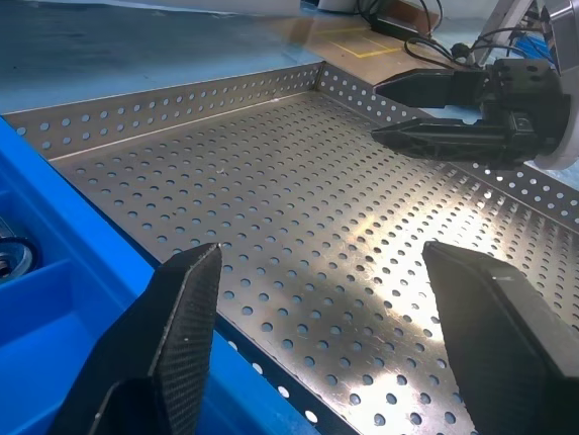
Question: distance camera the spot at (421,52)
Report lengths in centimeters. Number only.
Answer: 91.5

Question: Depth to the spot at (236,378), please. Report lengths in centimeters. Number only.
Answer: 12.6

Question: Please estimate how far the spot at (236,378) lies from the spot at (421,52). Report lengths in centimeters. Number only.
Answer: 95.5

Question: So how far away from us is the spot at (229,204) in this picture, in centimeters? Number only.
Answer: 29.0

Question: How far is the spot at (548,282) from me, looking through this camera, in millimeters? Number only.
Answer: 334

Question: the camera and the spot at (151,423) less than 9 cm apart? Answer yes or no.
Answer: yes

